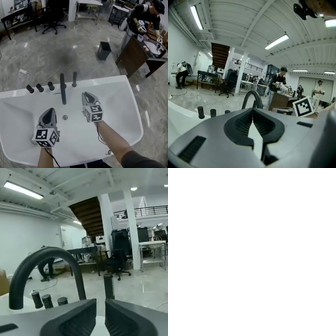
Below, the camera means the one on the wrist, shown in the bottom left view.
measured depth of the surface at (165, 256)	6 feet
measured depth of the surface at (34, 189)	8 feet
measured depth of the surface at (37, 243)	13 feet
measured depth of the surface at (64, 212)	15 feet
